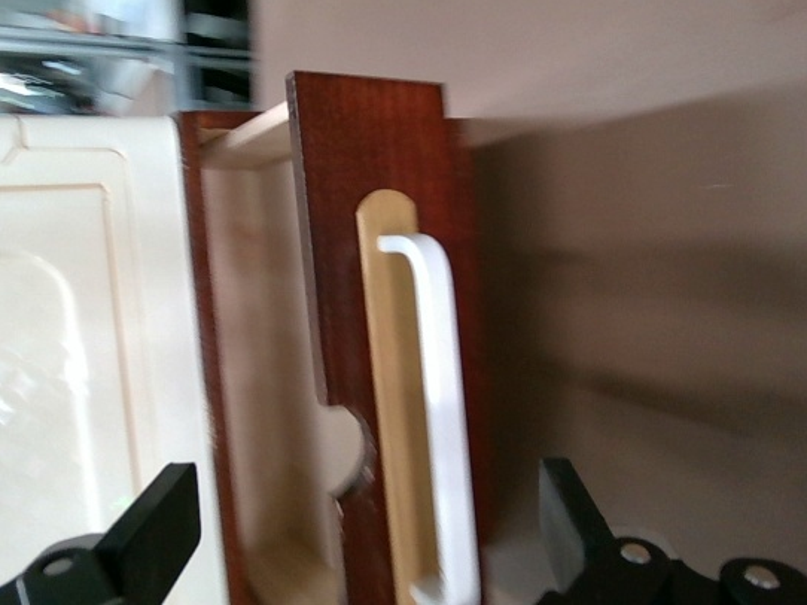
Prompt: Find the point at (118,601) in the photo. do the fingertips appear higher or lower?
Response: Higher.

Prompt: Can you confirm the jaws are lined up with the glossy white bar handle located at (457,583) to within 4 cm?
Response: No.

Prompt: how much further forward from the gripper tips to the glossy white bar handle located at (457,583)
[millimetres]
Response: 57

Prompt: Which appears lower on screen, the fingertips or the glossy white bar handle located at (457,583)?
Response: The glossy white bar handle located at (457,583).

